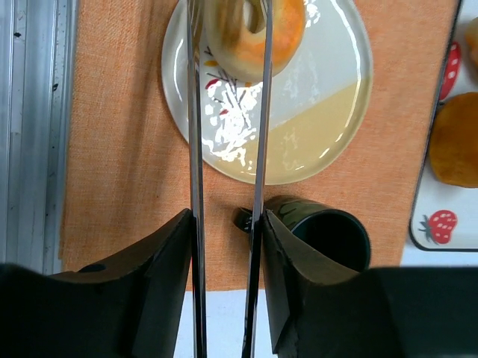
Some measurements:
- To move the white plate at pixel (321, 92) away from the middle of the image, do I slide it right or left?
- Right
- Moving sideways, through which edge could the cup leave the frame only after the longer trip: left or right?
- Left
